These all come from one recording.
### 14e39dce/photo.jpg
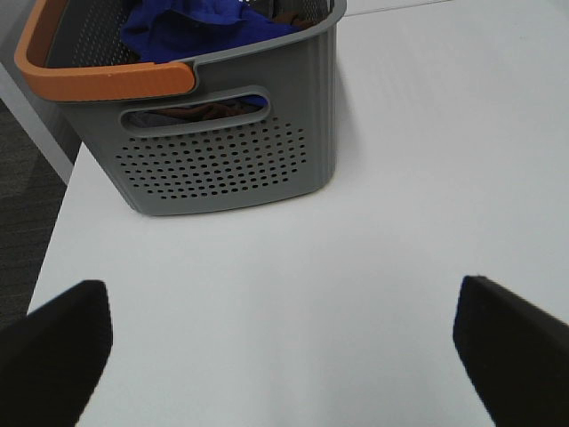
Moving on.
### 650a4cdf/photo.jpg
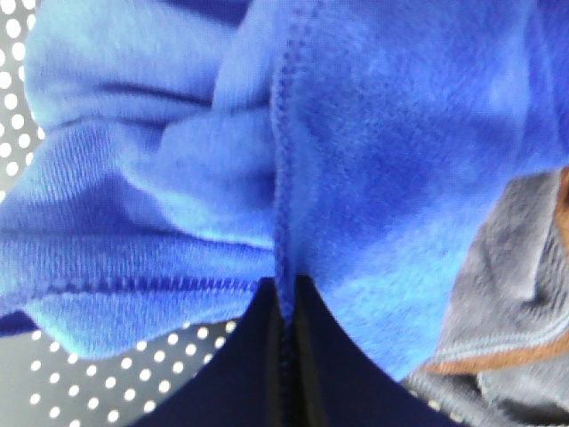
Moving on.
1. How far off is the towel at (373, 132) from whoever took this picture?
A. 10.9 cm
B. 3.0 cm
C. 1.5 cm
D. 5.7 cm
A.
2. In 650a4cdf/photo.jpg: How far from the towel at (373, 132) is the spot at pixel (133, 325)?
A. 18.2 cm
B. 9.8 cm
B.
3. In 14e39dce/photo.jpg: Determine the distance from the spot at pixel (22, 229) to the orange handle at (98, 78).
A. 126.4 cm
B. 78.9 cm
A.
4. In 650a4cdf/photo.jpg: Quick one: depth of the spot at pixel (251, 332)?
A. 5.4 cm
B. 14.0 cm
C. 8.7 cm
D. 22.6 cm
C.
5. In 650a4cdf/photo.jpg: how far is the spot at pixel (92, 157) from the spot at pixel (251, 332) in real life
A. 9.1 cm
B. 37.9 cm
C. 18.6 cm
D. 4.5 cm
A.
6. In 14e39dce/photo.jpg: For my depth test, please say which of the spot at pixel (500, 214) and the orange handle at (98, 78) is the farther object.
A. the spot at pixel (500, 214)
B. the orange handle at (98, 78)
A.
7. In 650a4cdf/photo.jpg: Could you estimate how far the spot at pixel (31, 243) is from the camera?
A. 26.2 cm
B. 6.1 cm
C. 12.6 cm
C.
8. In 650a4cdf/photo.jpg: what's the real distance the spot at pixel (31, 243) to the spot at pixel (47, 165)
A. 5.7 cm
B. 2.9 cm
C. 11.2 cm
B.
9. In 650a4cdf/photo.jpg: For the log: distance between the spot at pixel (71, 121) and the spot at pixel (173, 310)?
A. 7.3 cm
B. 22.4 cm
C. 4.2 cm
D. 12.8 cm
A.
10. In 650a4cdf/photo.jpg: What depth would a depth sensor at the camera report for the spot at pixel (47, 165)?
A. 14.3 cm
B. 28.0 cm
A.
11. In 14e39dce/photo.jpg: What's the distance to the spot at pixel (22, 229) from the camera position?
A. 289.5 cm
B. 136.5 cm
B.
